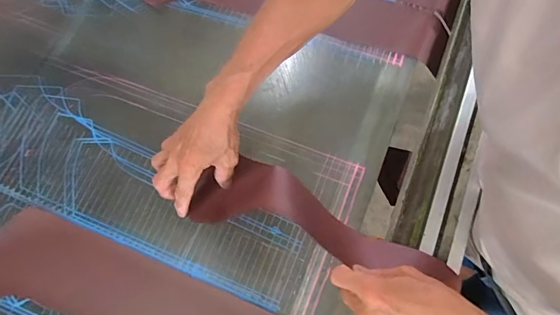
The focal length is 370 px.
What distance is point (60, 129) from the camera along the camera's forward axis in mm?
550

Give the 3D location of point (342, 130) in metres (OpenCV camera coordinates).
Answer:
(0.090, -0.038, 0.538)

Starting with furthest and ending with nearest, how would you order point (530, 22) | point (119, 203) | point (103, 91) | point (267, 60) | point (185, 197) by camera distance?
1. point (103, 91)
2. point (119, 203)
3. point (185, 197)
4. point (267, 60)
5. point (530, 22)

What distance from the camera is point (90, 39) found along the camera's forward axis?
60.6cm

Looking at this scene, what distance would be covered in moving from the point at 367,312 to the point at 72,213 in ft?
1.339

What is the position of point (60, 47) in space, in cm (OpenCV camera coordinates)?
(-36.0, -18.1, 60.9)

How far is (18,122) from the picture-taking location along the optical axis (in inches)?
21.90

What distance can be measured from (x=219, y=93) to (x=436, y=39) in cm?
37.1

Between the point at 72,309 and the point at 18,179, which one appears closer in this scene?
the point at 72,309

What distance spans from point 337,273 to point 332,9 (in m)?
0.276

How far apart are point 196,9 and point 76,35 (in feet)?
0.665

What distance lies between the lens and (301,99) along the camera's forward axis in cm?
55.1

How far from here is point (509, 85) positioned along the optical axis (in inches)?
11.04

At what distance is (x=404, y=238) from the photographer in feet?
1.539

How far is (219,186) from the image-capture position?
0.498 metres

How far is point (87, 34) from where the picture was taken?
60.7 centimetres

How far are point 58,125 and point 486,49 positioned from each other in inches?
21.87

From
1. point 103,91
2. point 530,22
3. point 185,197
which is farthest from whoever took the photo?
point 103,91

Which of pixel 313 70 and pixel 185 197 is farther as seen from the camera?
pixel 313 70

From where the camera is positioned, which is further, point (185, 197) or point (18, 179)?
point (18, 179)

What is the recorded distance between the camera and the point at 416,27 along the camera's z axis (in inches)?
22.72

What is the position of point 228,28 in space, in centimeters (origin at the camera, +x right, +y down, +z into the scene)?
(-8.1, -20.2, 58.3)

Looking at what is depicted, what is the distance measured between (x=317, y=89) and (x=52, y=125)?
1.297 ft
